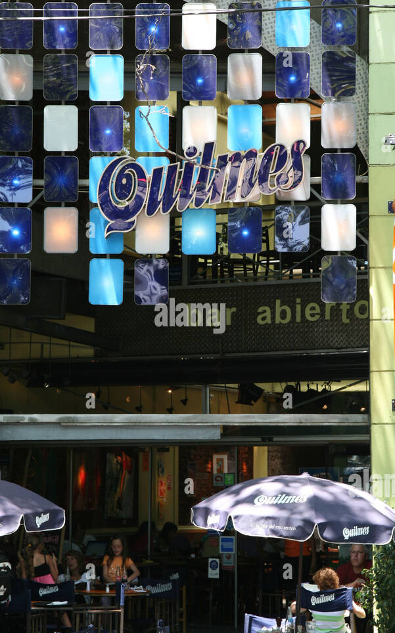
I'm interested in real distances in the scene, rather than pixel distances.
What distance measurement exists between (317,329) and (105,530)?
5.24 m

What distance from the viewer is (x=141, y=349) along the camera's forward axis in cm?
1726

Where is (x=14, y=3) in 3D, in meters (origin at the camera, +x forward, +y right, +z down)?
(12.91, -2.37, -4.05)

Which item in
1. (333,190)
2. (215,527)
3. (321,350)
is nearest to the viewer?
(215,527)

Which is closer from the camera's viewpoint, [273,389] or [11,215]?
[11,215]

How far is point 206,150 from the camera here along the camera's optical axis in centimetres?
1271

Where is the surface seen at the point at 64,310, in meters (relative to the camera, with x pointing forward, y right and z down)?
(16.82, -2.26, -0.09)

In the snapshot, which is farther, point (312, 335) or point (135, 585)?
point (312, 335)

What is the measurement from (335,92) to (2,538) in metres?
8.61

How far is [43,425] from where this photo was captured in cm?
1289

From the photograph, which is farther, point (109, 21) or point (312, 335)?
point (312, 335)

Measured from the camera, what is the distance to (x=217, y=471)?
54.6 feet

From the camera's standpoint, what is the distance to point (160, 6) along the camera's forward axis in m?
12.8

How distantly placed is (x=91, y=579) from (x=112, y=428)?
215cm

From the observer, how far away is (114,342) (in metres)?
17.5

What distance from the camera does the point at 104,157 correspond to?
12747 millimetres

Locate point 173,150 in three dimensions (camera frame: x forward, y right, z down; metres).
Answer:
(17.50, -0.43, -2.93)

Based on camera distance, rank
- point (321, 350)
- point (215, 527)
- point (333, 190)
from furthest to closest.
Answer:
point (321, 350) → point (333, 190) → point (215, 527)

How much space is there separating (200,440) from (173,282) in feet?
12.7

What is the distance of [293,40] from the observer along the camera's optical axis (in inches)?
498

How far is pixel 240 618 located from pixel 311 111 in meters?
8.10

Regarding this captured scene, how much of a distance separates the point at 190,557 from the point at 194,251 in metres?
5.91

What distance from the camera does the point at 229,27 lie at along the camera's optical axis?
12.8 meters
